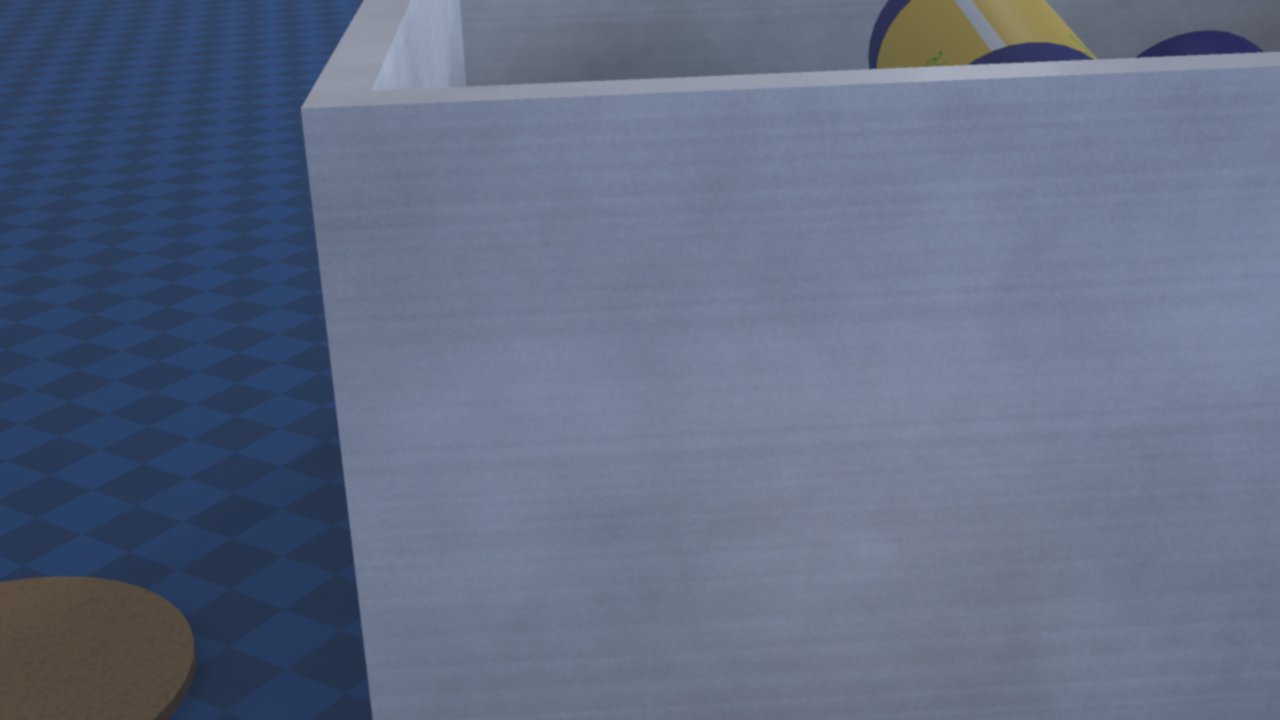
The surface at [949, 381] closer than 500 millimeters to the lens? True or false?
True.
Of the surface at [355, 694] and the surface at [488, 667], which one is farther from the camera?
The surface at [355, 694].
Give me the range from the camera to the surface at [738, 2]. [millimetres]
Around 562 millimeters.
